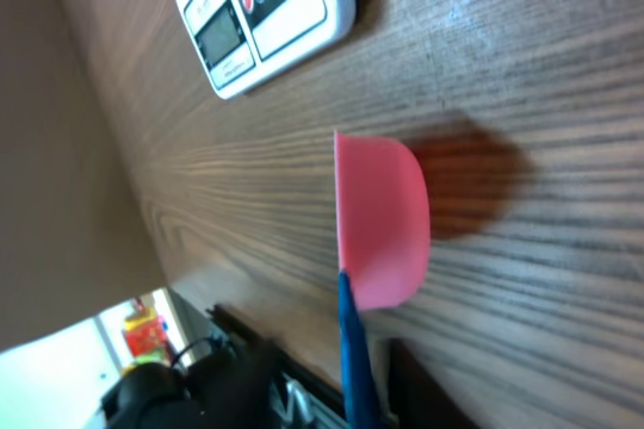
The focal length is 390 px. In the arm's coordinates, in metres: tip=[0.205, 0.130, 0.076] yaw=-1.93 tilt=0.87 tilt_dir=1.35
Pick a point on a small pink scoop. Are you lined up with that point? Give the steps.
Small pink scoop: at (381, 191)
Spot straight below the gripper: (519, 228)
Error right in the image ≈ -0.034 m
Error up in the image ≈ 0.016 m
Image right, in the arm's axes = (cos(yaw), sin(yaw)) = (cos(-1.93), sin(-1.93)) = (-0.352, -0.936)
Image up, in the arm's axes = (-sin(yaw), cos(yaw)) = (0.936, -0.352)
Move = error right · image right + error up · image up = -0.034 · (-0.352, -0.936) + 0.016 · (0.936, -0.352) = (0.027, 0.026) m
Goal = tip + move = (0.205, 0.130) + (0.027, 0.026) = (0.232, 0.156) m
Distance to move = √(0.027² + 0.026²) = 0.037 m
Lined up (within 0.02 m)? 0.037 ≥ 0.02, so no
